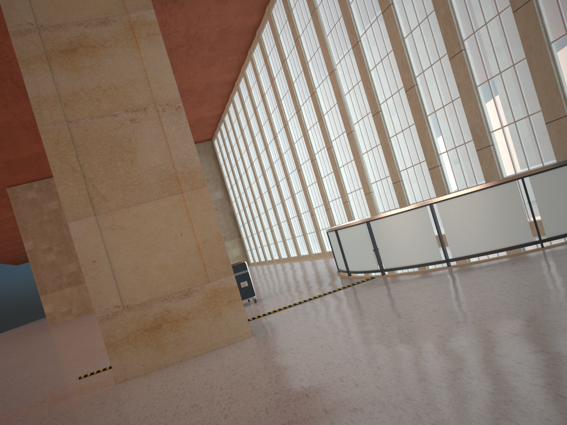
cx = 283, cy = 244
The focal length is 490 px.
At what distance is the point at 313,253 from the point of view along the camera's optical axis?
39578 millimetres

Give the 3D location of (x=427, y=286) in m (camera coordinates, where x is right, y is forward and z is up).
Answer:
(3.14, 10.71, -0.91)

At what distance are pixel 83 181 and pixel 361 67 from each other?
57.2 feet

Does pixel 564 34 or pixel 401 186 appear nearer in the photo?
pixel 564 34

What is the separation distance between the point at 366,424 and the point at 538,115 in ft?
45.7

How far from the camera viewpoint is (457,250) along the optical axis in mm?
12120

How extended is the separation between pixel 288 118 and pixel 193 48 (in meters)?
8.82

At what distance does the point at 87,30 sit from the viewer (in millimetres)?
10572

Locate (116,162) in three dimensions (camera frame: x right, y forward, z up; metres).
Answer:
(-3.59, 10.55, 1.76)

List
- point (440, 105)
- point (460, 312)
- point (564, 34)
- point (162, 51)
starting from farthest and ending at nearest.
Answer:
point (440, 105) → point (564, 34) → point (162, 51) → point (460, 312)

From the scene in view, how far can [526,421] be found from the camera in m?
3.81

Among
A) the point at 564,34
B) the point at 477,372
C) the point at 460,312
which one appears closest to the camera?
the point at 477,372

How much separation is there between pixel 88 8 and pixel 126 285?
6.05 meters

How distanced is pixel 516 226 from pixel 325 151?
2109 centimetres

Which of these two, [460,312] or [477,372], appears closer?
[477,372]

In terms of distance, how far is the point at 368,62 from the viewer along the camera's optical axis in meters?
23.6

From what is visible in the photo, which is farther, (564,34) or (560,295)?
(564,34)

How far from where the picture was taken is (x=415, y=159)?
72.7 feet

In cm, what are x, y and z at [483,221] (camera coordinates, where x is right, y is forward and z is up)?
(473, 1158, 56)

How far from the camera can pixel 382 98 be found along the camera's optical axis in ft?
76.3

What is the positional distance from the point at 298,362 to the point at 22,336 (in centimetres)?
5095

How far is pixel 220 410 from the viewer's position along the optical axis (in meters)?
6.39

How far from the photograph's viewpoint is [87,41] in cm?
1056
